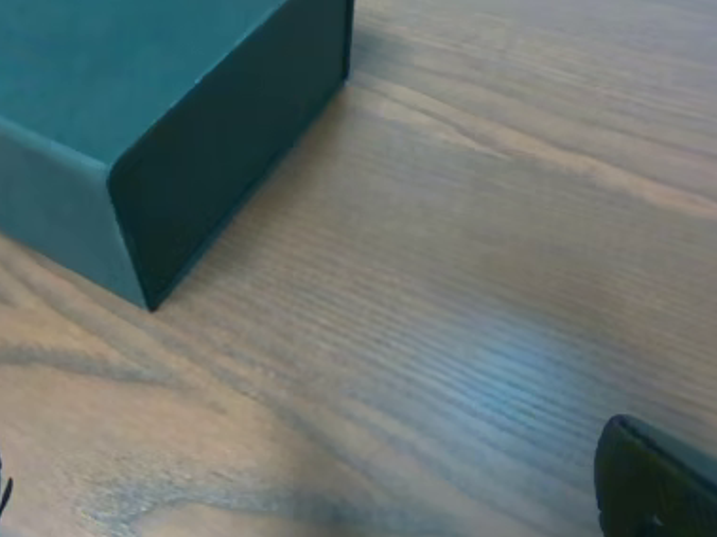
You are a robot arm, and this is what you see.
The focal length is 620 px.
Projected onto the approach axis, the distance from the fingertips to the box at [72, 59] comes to 164 millimetres.
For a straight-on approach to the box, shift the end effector 81 millimetres left and 39 millimetres up.
